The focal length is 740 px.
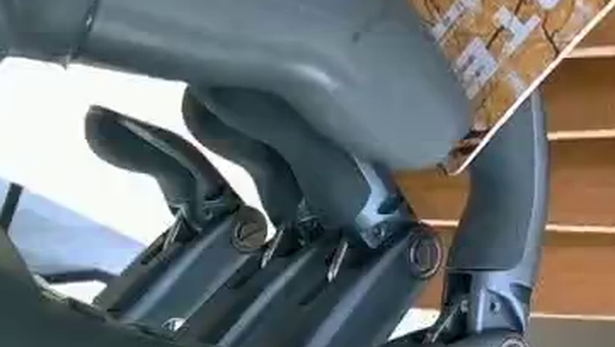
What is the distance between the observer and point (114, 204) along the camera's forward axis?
573mm

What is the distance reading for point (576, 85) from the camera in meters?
0.17

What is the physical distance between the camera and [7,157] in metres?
0.51

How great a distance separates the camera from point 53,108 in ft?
1.44

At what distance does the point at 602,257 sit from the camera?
0.661 feet
